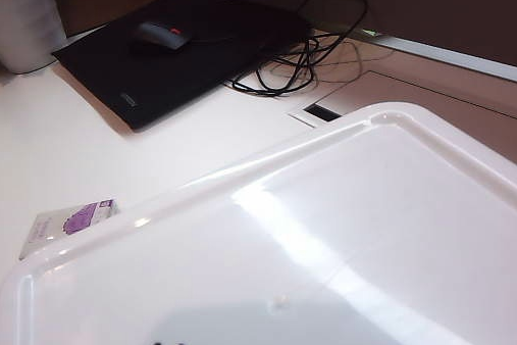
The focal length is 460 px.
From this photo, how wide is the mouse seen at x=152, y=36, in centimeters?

roughly 3.9 centimeters

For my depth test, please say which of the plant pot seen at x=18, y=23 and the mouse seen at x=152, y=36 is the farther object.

the plant pot

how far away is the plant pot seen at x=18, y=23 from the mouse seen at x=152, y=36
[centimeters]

roughly 26.0 centimeters

